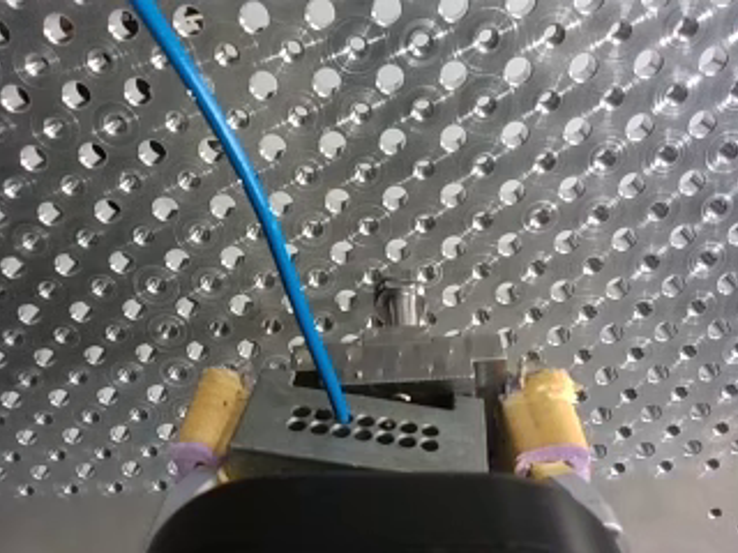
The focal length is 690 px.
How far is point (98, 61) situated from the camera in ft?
0.75

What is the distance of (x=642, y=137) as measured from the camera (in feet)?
0.77

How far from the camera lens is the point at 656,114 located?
232 mm

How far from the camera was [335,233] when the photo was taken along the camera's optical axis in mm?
257

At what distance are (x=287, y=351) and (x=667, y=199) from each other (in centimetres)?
15.5

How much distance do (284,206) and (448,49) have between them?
0.08 m

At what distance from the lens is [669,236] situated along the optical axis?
0.25 meters

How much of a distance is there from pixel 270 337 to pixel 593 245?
0.13 metres

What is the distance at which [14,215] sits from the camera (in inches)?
10.07

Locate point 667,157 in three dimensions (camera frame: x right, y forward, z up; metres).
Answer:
(0.102, 0.239, 0.041)

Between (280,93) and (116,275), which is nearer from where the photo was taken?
(280,93)

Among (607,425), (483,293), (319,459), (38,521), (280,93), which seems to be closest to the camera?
(319,459)

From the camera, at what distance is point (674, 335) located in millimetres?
273

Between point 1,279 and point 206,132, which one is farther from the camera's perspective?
point 1,279

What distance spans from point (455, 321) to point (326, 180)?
0.08 meters

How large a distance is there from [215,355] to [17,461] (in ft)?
0.37

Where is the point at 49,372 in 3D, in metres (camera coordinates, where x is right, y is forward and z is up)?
(-0.132, 0.289, -0.040)

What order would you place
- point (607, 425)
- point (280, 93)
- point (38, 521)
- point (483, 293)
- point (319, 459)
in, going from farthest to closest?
point (38, 521)
point (607, 425)
point (483, 293)
point (280, 93)
point (319, 459)

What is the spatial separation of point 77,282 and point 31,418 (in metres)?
0.07

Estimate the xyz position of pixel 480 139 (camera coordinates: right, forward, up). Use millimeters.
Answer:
(38, 238, 47)

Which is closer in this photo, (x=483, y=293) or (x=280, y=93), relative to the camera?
(x=280, y=93)

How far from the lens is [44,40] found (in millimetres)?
227

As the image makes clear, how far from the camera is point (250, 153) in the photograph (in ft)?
0.80
